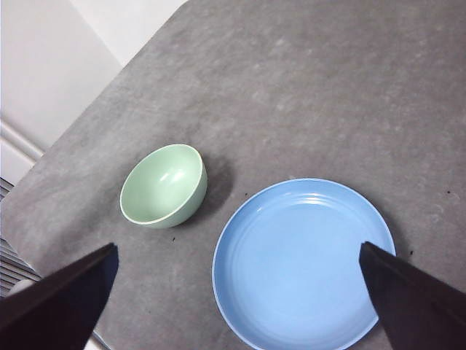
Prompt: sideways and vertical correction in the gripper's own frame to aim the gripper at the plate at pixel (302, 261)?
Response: right 7.1 cm; down 15.4 cm

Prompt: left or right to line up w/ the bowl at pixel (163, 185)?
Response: left

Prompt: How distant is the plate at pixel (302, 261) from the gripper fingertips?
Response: ~26.7 cm

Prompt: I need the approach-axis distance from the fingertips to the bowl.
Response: ~38.9 cm

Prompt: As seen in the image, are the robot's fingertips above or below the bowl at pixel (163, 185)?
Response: below

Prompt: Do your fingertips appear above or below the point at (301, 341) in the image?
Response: above

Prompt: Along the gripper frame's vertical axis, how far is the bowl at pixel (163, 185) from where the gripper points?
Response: down 14.0 cm

